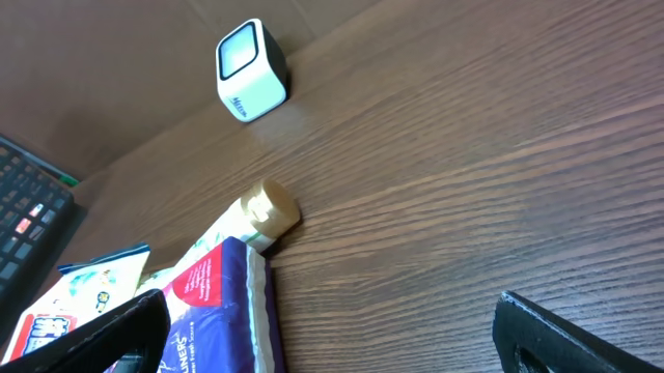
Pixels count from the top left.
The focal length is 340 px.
To bring the white barcode scanner and the gripper together by moving only the white barcode scanner, which way should it go in the camera view: right or left?
=> right
If someone denied that the purple pack is nearer the camera than the white barcode scanner, would they be wrong or right?
=> wrong
Bucketing x into two bins where bin 0 is the left half, which does the purple pack fall in, column 0 or column 1?
=> column 0
Viewed in portrait after a clockwise quarter-turn, does the purple pack lie toward the bottom or top?
=> top
